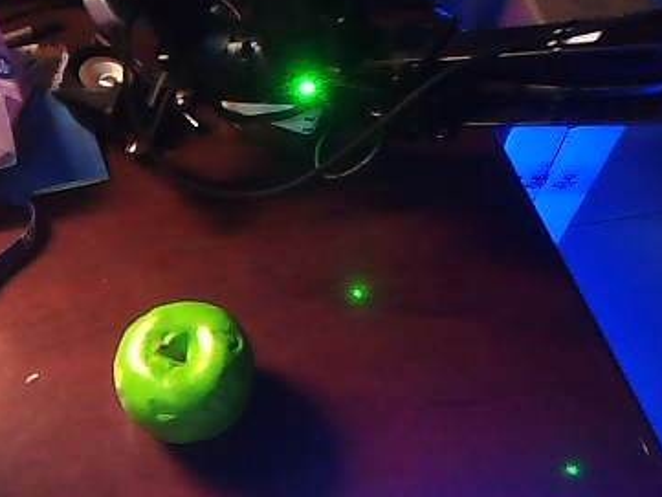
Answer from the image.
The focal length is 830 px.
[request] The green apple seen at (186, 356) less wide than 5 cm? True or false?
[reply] false
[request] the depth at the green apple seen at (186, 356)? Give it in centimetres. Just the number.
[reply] 47.1
